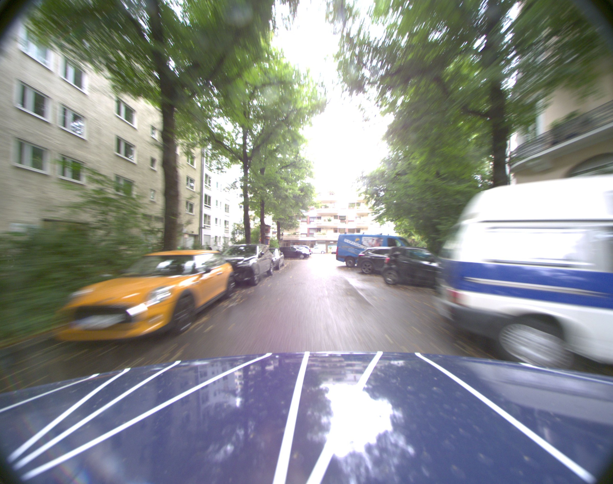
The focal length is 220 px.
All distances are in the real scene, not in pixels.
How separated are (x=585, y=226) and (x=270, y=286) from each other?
8.20 m

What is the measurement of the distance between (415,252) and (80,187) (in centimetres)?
1865

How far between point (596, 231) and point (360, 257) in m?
9.37

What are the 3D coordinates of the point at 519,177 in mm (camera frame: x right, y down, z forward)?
(13326, -4183, 13521)

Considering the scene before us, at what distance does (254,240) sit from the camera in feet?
98.9

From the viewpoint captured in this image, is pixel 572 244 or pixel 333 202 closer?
pixel 572 244

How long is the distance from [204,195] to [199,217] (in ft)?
10.3

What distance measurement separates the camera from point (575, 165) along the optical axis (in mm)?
10697

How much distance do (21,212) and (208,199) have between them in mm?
18767

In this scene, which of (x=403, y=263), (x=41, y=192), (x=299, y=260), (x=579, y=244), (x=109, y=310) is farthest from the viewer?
(x=299, y=260)

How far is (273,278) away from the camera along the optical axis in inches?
432

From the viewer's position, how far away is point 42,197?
36.3 feet

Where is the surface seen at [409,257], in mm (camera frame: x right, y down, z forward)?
(3797, 487, 8067)

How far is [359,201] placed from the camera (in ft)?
152

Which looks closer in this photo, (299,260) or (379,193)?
(379,193)

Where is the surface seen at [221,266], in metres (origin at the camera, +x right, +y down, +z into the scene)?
(-2.47, 0.63, 6.19)

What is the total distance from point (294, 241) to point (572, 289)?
46.3 metres

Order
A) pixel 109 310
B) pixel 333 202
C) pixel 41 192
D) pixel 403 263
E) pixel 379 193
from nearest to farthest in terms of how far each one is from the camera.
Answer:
pixel 109 310, pixel 403 263, pixel 41 192, pixel 379 193, pixel 333 202

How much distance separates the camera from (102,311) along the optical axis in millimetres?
3152

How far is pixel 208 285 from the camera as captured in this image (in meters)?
4.93

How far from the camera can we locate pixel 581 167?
10.6m

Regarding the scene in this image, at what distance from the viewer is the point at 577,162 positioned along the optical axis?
34.7ft

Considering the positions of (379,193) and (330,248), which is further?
(330,248)
